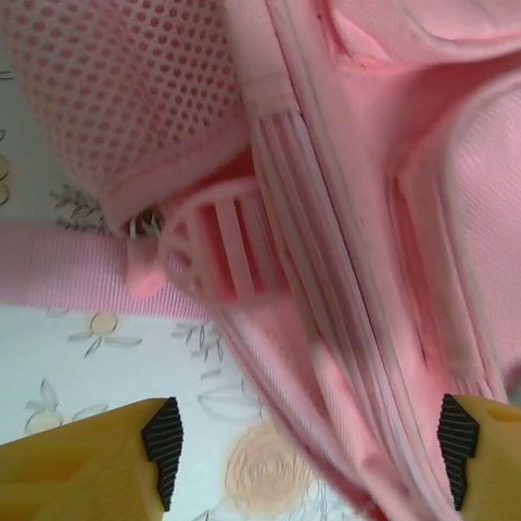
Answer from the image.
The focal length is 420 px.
gripper-frame in-plane TCP move to the bag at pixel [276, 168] (mm): left: 8, up: 48
fingertips to the bag along approach axis (mm): 28
